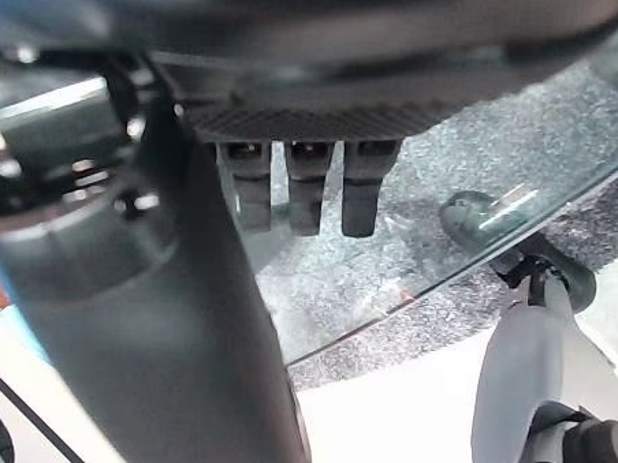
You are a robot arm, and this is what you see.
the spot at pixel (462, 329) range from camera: 27 inches
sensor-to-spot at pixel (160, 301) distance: 2 inches
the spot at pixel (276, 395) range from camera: 3 inches
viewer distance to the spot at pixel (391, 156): 6 inches
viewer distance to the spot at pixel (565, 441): 10 inches
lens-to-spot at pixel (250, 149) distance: 5 inches
